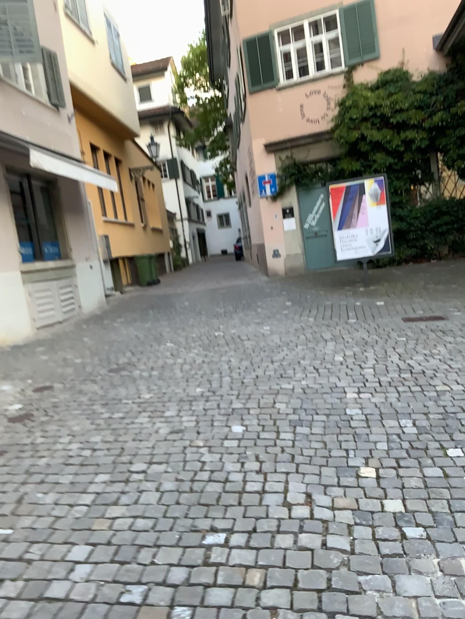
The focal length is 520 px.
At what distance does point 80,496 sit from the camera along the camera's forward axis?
8.86 feet

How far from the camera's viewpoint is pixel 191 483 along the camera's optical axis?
273 centimetres

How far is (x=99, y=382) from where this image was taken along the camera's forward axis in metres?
4.76

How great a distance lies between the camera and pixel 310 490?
2.58m

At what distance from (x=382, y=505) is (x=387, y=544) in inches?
12.6

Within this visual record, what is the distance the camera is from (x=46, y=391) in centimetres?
468

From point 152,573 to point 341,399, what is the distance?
84.7 inches

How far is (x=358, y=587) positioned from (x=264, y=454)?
119 centimetres

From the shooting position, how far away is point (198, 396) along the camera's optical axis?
4137mm

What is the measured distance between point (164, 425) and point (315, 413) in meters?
1.04

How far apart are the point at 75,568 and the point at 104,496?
57cm

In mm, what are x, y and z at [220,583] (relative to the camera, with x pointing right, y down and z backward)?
(-41, 1042, -1926)

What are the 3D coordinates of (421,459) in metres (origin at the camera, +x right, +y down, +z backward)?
(1.05, 0.86, -2.86)

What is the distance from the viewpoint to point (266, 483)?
2.68 m

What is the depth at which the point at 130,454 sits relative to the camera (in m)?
3.15

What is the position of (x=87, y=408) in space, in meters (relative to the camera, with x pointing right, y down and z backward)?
(-1.15, 0.84, -4.12)

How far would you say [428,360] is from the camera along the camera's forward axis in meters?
4.57
